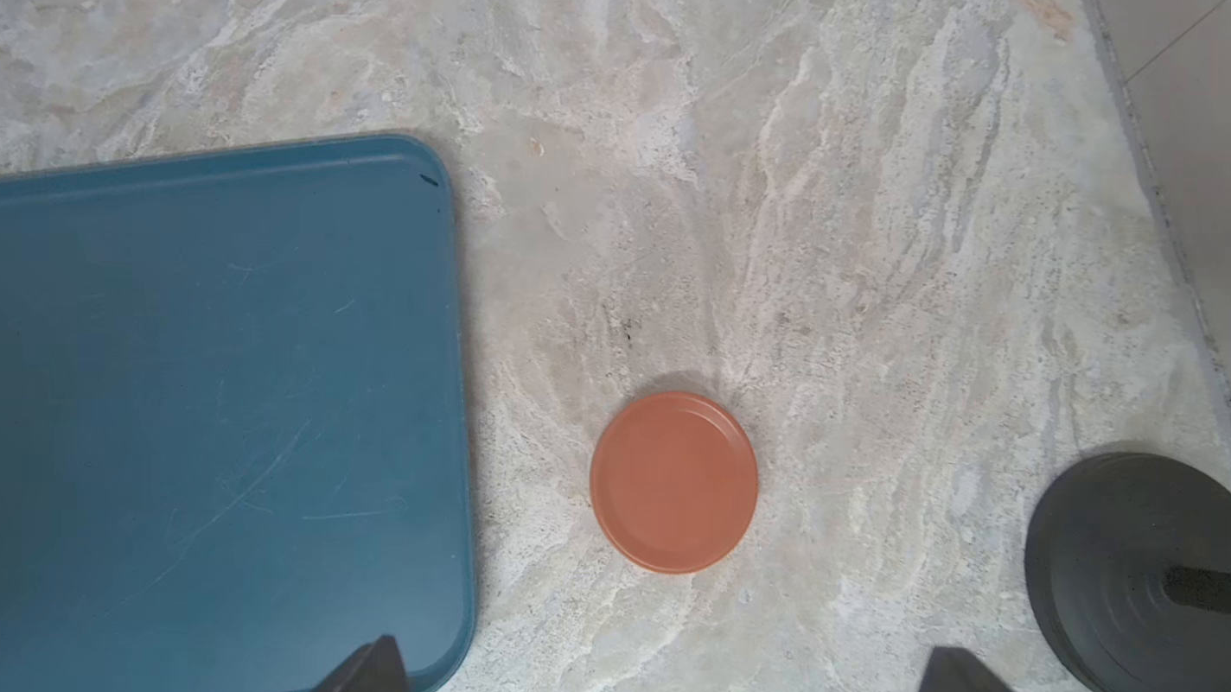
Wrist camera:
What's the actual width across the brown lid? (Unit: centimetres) 8.1 cm
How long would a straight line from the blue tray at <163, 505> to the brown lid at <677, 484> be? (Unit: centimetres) 25.4 cm
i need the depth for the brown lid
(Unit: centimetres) 28.3 cm
